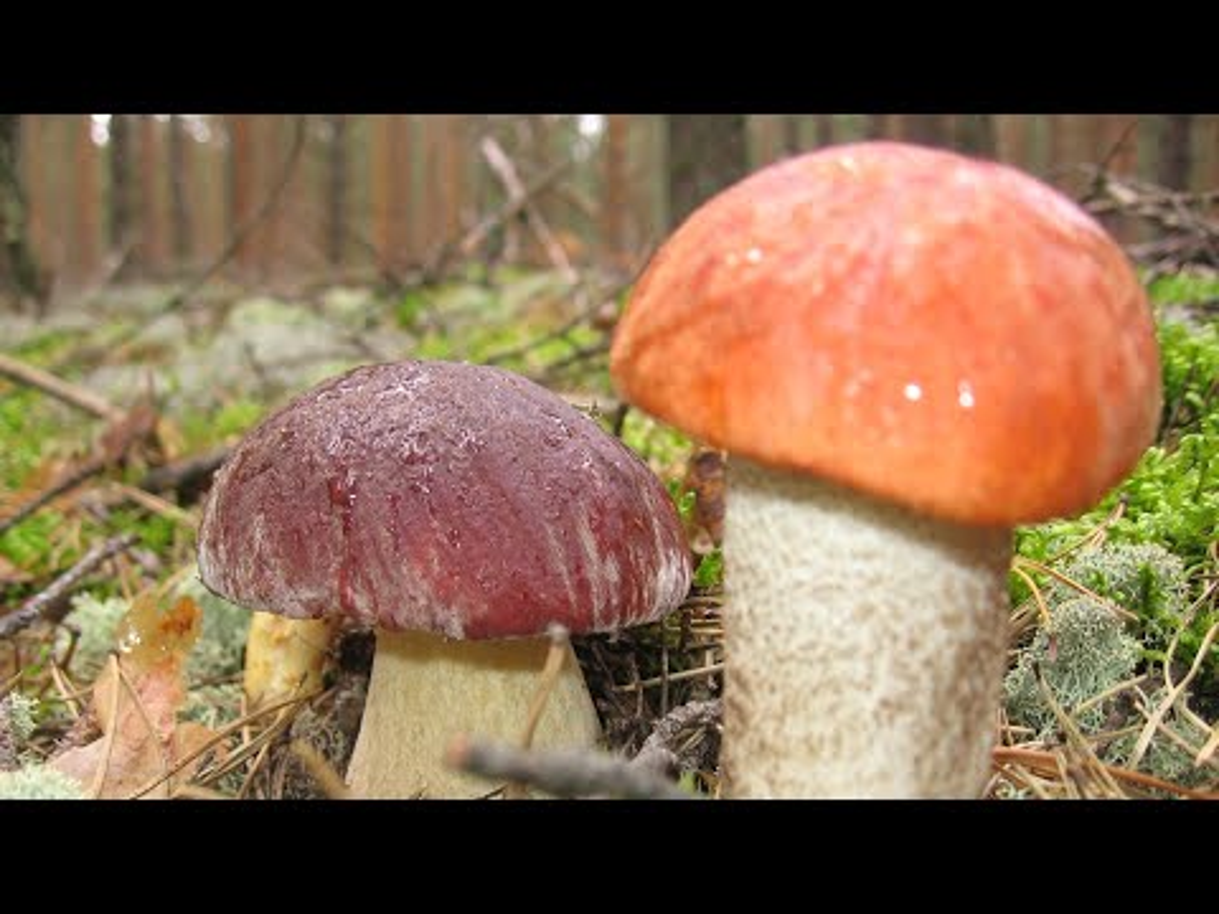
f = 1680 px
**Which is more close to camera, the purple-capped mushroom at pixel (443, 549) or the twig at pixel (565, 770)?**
In the depth comparison of the purple-capped mushroom at pixel (443, 549) and the twig at pixel (565, 770), the closer one is the twig.

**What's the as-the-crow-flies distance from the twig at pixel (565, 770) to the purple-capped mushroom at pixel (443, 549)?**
In the real scene, the twig at pixel (565, 770) and the purple-capped mushroom at pixel (443, 549) are separated by 63 mm, point to point.

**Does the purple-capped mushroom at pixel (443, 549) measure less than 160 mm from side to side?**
Yep.

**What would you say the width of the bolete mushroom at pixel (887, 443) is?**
Side to side, the width of the bolete mushroom at pixel (887, 443) is about 72 mm.

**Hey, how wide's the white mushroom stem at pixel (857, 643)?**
The real-world width of the white mushroom stem at pixel (857, 643) is close to 45 mm.

